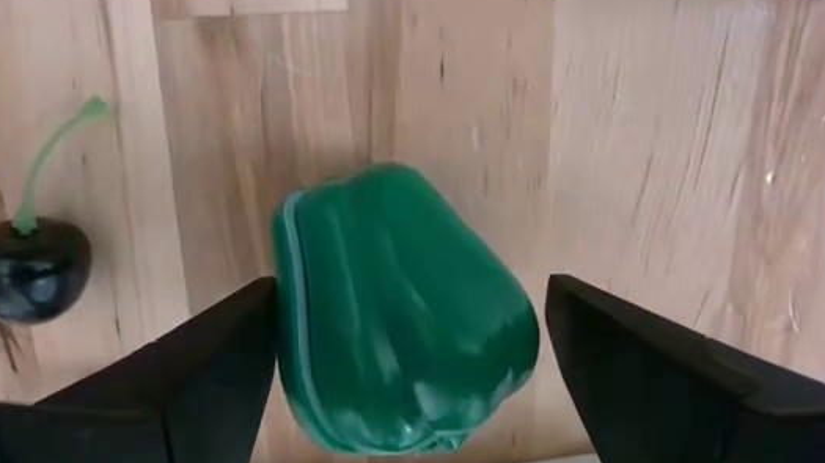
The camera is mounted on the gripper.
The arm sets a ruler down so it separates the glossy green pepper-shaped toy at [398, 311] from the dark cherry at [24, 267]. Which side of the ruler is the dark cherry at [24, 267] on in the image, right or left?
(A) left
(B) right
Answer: (A)
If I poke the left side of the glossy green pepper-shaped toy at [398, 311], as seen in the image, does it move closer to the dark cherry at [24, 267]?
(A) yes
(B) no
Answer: (B)
